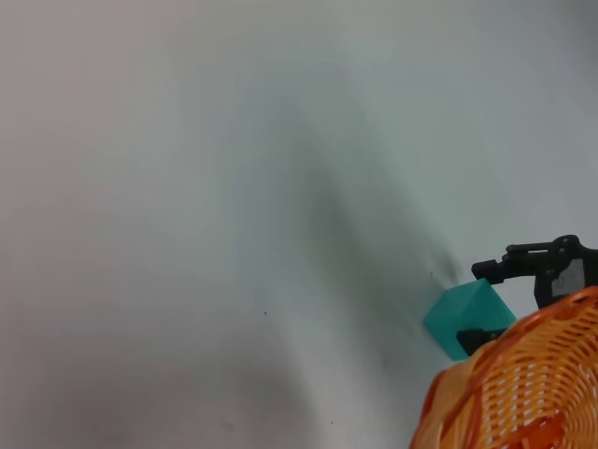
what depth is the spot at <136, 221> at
It's roughly 12.2 inches from the lens.
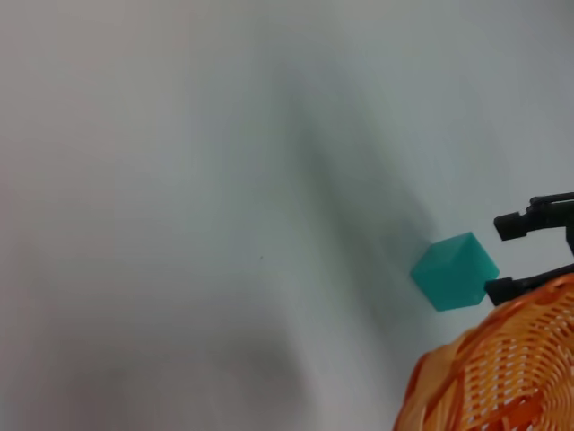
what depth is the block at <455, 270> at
It's roughly 13.4 inches from the lens.
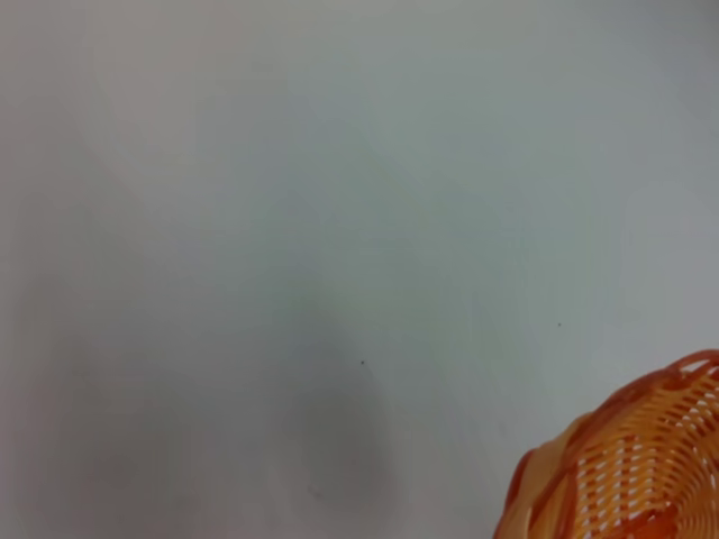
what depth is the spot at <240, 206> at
It's roughly 12.4 inches from the lens.
